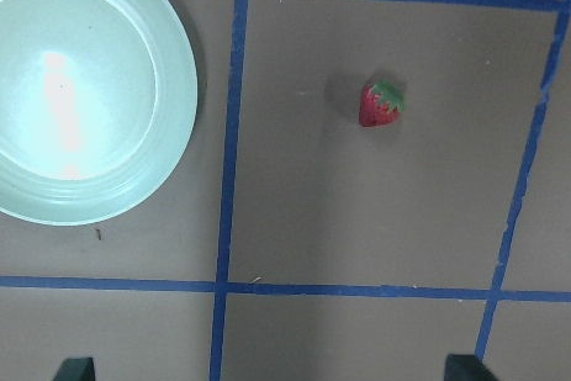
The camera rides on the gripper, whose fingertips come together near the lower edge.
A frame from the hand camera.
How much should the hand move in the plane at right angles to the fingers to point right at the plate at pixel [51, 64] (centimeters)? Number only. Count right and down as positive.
(-14.2, -10.1)
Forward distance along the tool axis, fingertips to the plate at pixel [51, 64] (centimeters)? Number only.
27.2
